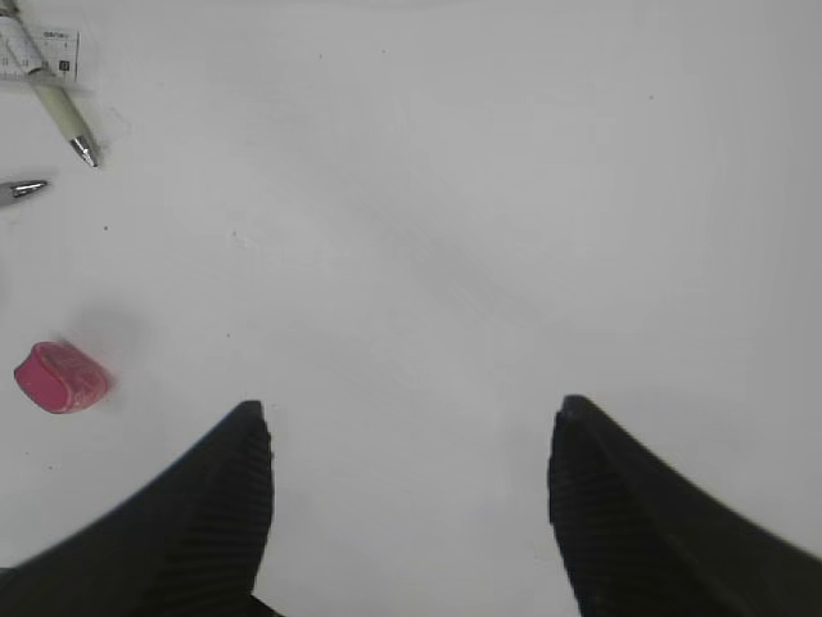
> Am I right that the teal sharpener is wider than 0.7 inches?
Not in frame
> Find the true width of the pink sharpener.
1.5 inches
